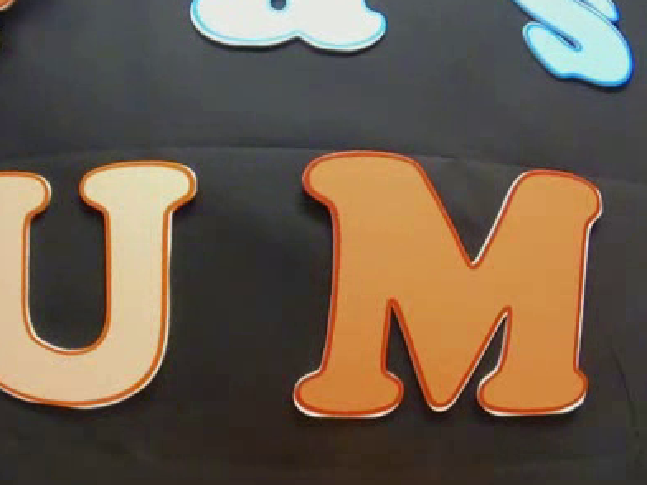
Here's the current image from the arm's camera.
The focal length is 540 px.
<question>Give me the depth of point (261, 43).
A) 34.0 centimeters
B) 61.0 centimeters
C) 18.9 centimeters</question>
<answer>B</answer>
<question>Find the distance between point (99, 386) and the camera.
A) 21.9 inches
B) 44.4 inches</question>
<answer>A</answer>
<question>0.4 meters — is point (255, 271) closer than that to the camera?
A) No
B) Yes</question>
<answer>A</answer>
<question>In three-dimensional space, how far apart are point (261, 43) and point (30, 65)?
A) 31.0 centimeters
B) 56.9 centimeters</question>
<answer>A</answer>
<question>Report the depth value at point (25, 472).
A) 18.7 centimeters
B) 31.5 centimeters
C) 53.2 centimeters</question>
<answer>C</answer>
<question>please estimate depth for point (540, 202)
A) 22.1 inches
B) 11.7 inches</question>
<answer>A</answer>
